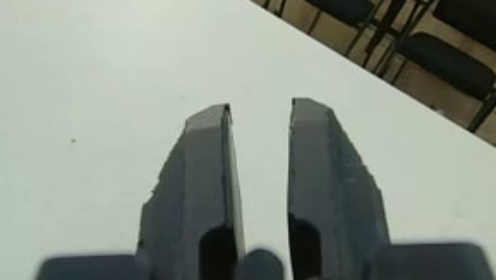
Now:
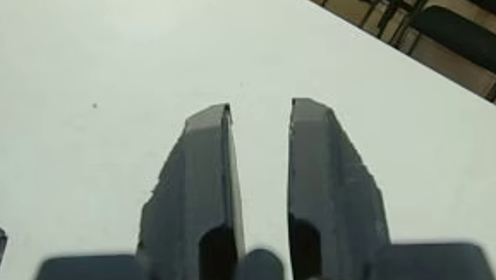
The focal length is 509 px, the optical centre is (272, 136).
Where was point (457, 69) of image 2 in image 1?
[442, 95]
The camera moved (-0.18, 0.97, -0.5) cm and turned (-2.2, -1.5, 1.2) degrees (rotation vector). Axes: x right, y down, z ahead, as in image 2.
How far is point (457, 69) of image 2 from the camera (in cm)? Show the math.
Match in image 1: (442, 95)
Lens distortion: small
With the camera's turn undone = (442, 95) rotated by (2.2, 1.5, -1.2) degrees = (457, 71)
Shift in y = 71 - 69 = 2 px, too small to triangulate
Depth by eye ≈ 263.7 cm
